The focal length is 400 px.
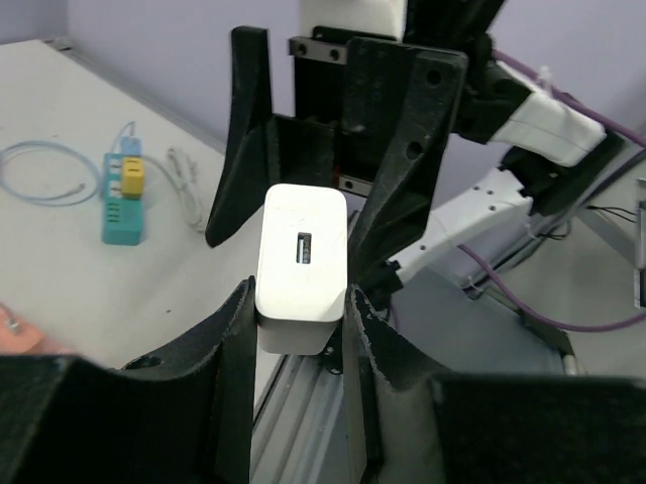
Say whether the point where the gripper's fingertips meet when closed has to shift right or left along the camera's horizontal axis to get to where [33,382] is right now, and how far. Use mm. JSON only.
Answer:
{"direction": "left", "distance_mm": 18}

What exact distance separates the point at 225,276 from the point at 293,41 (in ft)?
1.376

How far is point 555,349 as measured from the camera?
855mm

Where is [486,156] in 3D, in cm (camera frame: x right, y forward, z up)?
(29.6, 70.8, 15.8)

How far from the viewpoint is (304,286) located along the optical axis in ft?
0.444

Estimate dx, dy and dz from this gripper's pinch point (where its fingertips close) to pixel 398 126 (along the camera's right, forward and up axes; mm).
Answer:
(43, 39, 74)

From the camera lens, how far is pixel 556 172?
0.474 meters

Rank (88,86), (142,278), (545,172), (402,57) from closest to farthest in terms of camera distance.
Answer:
(402,57)
(545,172)
(142,278)
(88,86)

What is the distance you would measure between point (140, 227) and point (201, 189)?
0.172m

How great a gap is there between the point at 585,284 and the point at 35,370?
1060mm

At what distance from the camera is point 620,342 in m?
0.932

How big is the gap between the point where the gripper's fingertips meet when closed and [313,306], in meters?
0.033

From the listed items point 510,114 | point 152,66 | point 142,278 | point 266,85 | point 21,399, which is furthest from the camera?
point 152,66

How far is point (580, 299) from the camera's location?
910mm

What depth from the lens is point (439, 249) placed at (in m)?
0.520

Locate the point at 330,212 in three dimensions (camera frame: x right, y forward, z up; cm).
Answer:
(0.3, 15.1, 1.2)

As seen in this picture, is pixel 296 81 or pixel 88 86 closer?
pixel 296 81

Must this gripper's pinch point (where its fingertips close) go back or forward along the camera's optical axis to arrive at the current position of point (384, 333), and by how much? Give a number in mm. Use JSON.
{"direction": "back", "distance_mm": 51}

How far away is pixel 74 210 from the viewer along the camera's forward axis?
540 mm

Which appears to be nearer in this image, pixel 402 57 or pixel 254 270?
pixel 402 57

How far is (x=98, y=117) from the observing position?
68.5 cm

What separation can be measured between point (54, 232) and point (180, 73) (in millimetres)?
444

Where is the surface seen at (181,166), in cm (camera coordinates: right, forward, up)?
(-23.1, 64.9, 12.8)

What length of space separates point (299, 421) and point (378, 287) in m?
0.478

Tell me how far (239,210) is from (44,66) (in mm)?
730

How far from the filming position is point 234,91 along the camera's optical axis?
0.724 feet

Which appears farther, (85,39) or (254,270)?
(85,39)
